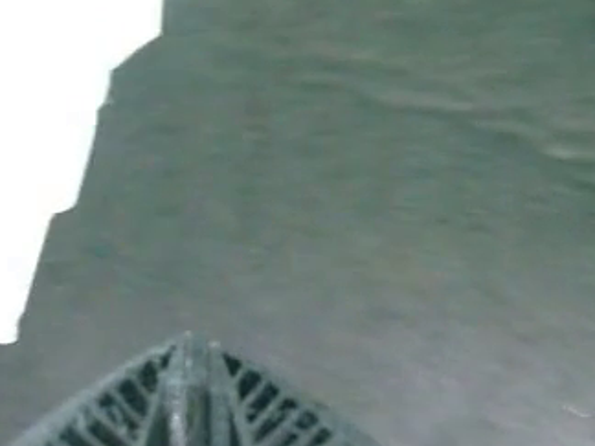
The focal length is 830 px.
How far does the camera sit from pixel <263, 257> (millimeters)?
~229 millimeters
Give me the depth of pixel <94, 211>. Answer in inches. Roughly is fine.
~9 inches
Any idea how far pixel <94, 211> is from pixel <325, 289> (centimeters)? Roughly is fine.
~7 centimeters
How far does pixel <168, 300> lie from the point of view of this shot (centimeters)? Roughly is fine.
~23 centimeters
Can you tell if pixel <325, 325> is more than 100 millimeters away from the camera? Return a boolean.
true
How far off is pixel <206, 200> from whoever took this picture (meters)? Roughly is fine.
~0.23 meters
